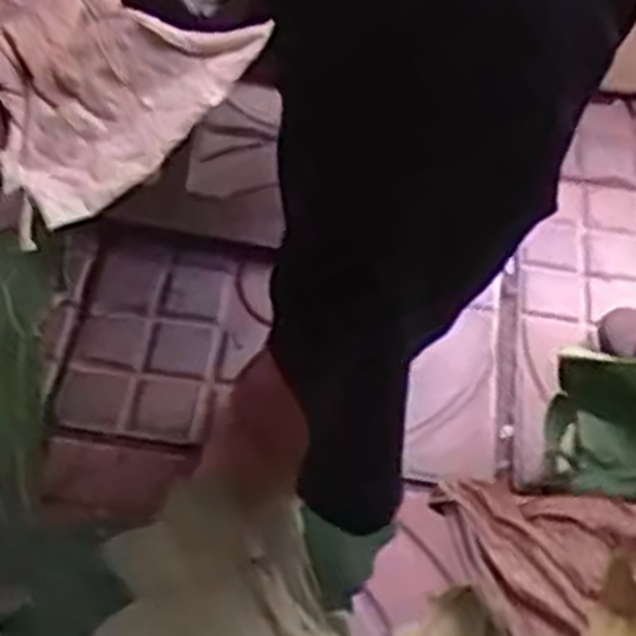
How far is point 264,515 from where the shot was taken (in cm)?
59.6

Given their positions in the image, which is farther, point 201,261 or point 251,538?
point 201,261

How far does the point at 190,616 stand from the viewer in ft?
1.914

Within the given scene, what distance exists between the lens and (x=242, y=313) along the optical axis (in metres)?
0.782

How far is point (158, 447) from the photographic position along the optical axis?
729 millimetres

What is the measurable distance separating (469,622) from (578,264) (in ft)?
1.787

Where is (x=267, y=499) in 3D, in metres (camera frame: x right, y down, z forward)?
(-0.028, 0.099, 0.598)

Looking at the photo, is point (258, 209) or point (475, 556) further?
point (258, 209)

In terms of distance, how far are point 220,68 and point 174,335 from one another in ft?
1.662

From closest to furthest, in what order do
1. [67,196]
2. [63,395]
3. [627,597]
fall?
[67,196], [627,597], [63,395]

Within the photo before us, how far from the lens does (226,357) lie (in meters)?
0.759

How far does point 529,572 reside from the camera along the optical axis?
13.15 inches

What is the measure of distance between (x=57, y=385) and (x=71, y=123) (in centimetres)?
47.0

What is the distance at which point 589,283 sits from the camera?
0.838m

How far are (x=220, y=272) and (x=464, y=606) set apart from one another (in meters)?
0.467

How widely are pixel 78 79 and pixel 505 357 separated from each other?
56.9cm

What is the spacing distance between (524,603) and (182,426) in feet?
1.447

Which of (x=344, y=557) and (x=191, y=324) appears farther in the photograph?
(x=191, y=324)

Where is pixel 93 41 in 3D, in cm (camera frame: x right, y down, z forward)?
(-5.7, -7.0, 28.0)

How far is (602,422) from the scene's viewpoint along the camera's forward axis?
26.54 inches

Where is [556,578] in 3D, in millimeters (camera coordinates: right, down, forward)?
(72, 79, 331)

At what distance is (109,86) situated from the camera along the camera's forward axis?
0.911 feet

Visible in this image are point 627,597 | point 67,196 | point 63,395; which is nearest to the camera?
point 67,196
